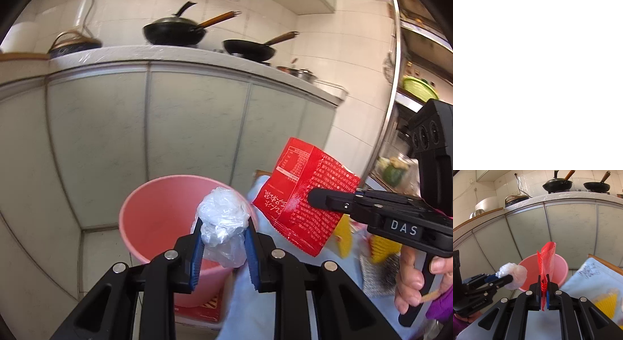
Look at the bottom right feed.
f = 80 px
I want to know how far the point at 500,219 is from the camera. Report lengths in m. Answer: 0.608
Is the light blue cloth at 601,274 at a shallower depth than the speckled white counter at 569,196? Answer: yes
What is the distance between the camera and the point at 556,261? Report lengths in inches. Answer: 14.8
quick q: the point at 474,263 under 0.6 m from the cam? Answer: yes
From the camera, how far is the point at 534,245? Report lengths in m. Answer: 0.773
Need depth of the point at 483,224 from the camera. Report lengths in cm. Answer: 45.2
